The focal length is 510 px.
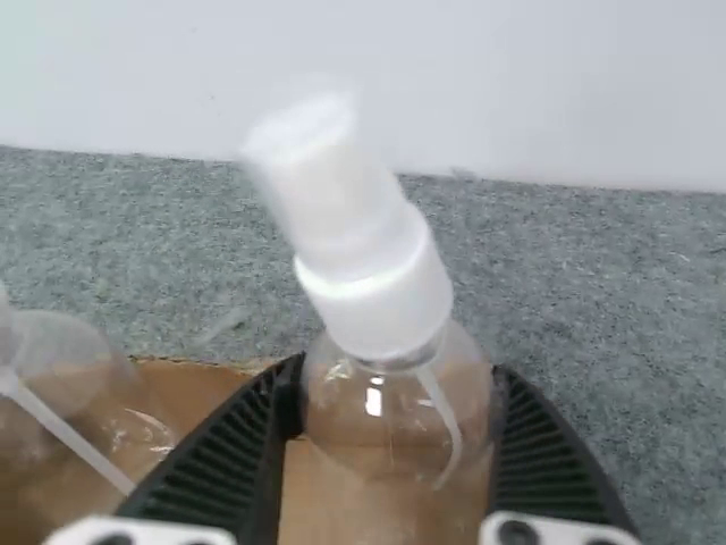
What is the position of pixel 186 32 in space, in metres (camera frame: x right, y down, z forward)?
(-0.108, -0.140, 0.297)

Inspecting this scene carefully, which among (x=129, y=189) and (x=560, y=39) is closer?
(x=560, y=39)

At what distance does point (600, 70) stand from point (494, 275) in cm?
12.0

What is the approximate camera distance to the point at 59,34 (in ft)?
1.03

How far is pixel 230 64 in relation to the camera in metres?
0.31

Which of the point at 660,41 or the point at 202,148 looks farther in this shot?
the point at 202,148

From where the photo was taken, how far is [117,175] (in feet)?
1.19

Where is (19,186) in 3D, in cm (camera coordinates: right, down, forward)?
(-24.7, -6.1, 35.9)

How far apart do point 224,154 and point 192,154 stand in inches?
0.94

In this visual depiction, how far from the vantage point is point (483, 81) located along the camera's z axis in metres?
0.28

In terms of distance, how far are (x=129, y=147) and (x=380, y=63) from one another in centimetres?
20.4

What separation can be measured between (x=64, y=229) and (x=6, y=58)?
11.8 centimetres

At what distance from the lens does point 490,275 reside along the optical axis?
0.962ft

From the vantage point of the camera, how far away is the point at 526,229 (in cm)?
31.1

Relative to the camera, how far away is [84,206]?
347mm

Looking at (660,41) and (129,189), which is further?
(129,189)

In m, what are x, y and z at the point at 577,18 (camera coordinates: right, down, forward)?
(0.099, -0.123, 0.248)

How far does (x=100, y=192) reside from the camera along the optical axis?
35.4 cm

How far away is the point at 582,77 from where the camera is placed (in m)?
0.27

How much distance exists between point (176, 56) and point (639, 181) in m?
0.29

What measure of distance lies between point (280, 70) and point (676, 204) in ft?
0.82
